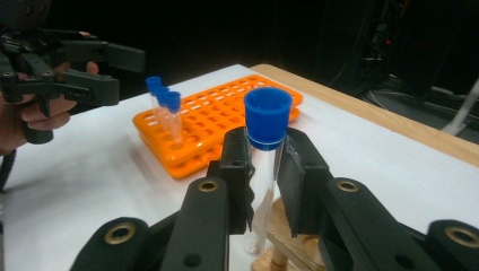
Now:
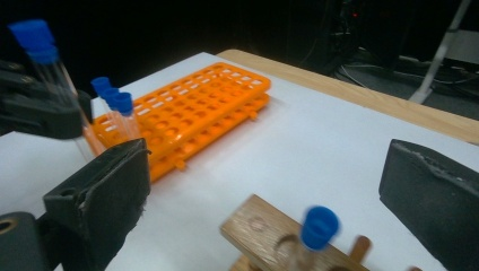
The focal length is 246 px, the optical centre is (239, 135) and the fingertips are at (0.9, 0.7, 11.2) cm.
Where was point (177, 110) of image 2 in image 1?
[213, 114]
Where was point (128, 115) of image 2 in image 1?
[174, 112]
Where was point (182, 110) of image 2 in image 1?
[217, 114]
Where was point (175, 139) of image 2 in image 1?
[209, 140]
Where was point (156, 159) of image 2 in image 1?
[190, 157]
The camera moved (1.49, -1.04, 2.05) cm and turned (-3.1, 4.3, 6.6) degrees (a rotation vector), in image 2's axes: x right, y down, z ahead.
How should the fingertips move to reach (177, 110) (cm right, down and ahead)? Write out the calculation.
Same point in image 1: (213, 114)
Lens distortion: small
With the camera's turn undone = (213, 114) rotated by (3.1, -4.3, -6.6) degrees = (191, 104)
Shift in x = 191 - 177 = 14 px
Pixels from centre = 191 - 239 = -48 px
Depth = (focal length * move right - pixels from centre * move ahead) / shift = (246 * 1.49 - (-48) * 2.05) / 14 = (366.54 - (-98.4)) / 14 = 464.94 / 14 = 33.2 cm
Right of the camera = (x - centre x) * depth / focal length = (177 - 239) * 33.2 / 246 = -8.4 cm
Down from the camera = (y - centre y) * depth / focal length = (110 - 135) * 33.2 / 246 = -3.4 cm
Offset = (right, down, depth) - fingertips = (-8.4, -3.4, 33.2) - (0.9, 0.7, 11.2) = (-9.3, -4.1, 22.0) cm
Between the fingers? no
